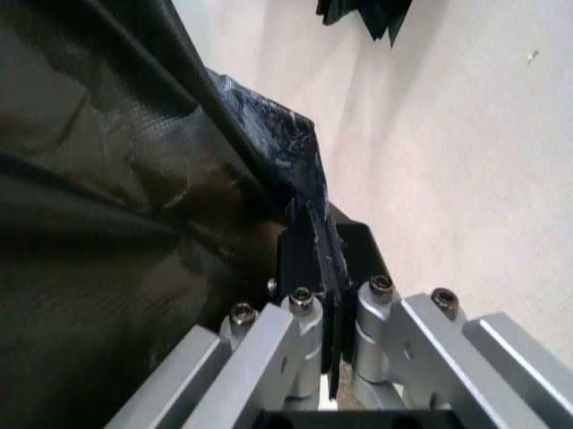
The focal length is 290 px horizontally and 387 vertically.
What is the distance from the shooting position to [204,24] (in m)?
0.569

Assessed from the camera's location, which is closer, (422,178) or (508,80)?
(508,80)

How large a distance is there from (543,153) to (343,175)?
0.231 metres

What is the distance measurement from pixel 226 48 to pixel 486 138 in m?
0.443

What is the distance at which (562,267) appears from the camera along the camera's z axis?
0.277 metres

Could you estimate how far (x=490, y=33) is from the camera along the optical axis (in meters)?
0.266

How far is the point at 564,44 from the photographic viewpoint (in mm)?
235

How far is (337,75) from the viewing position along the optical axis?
1.302 ft

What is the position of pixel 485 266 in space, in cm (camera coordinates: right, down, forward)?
(23.2, 4.4, 32.8)

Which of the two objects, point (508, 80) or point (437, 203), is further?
point (437, 203)

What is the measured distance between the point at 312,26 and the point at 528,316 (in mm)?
374

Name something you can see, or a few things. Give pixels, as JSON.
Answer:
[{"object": "bag", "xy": [269, 144]}]

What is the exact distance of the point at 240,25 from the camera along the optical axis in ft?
1.638

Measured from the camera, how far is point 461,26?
11.03 inches

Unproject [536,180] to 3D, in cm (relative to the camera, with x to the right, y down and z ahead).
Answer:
(24.1, -2.6, 27.2)

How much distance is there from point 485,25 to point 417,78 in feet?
0.235

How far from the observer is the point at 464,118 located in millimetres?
302
